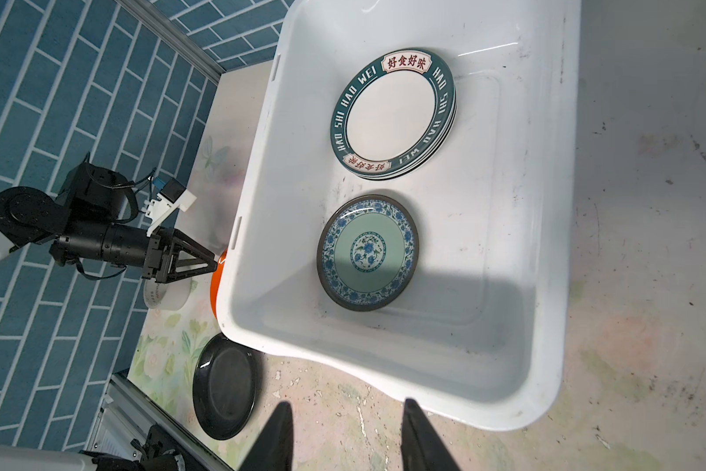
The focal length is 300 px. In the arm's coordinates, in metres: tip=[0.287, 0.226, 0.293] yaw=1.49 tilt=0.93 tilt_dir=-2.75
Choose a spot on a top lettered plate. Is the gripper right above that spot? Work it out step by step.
Top lettered plate: pixel (392, 115)
Spot straight below the gripper: (445, 380)
Offset right in the picture ≈ -0.058 m
Offset up in the picture ≈ 0.318 m
Picture right, in the arm's axes = (cos(yaw), sin(yaw)) = (cos(1.49), sin(1.49)) = (0.081, 0.997)
Picture up, in the arm's axes = (-sin(yaw), cos(yaw)) = (-0.997, 0.081)
Move = offset right * picture right + offset up * picture up = -0.058 * (0.081, 0.997) + 0.318 * (-0.997, 0.081) = (-0.322, -0.032) m
New position = tip + move = (0.287, 0.226) + (-0.322, -0.032) = (-0.035, 0.194) m
Length of the move = sqrt((-0.322)^2 + (-0.032)^2) = 0.324 m
Lined up (within 0.02 m)? 0.324 >= 0.02, so no
